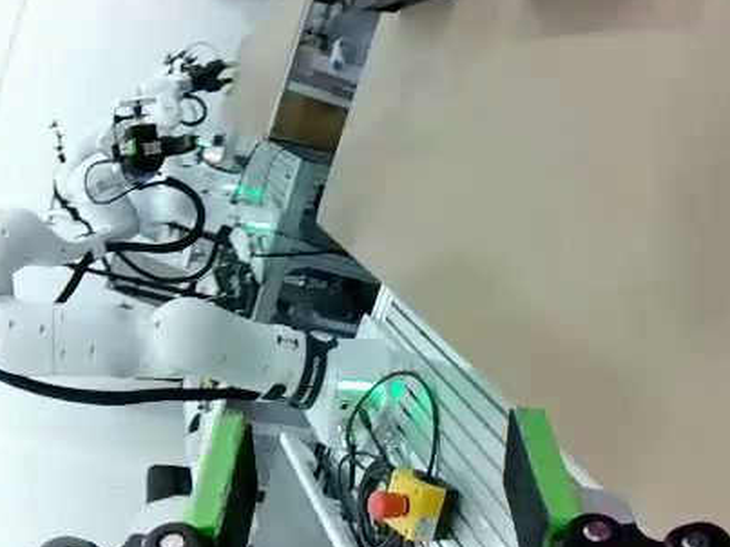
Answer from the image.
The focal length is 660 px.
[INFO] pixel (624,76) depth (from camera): 48.8 cm
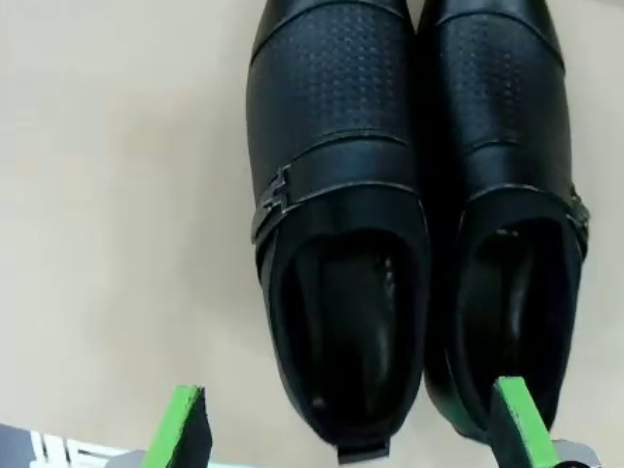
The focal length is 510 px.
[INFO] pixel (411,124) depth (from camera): 21.2 cm
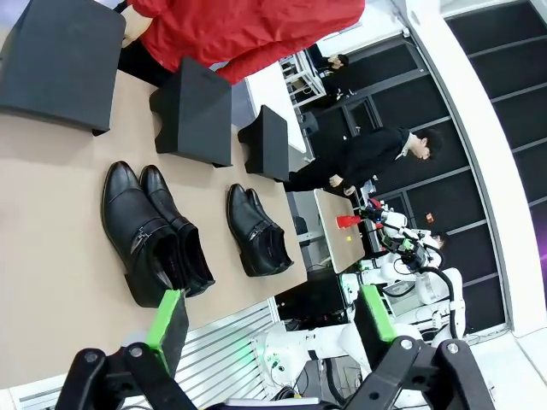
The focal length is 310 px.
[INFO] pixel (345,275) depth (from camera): 208.1 cm
